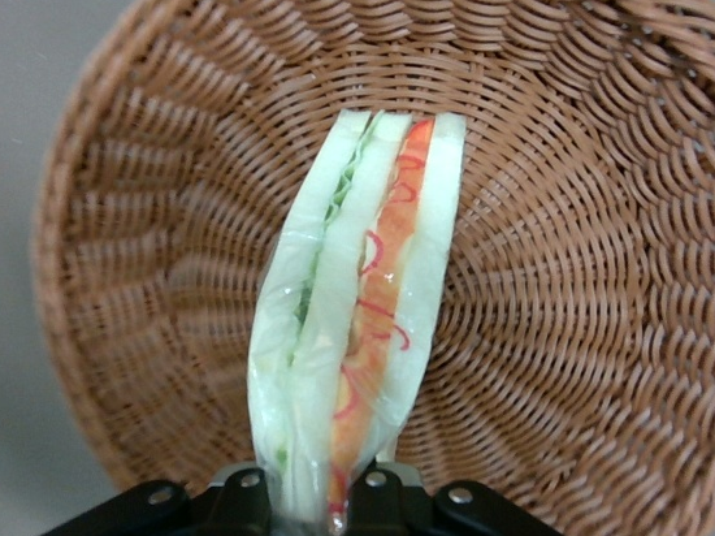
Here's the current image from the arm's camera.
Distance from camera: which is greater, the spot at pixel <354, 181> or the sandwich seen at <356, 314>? the spot at pixel <354, 181>
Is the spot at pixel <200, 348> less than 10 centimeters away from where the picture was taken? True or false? false
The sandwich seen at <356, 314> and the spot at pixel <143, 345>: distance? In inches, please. 5.7 inches
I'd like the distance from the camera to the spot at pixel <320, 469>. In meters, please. 0.123 meters
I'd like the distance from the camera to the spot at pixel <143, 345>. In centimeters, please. 24.0 centimeters
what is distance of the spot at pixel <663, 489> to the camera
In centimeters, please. 19.5 centimeters
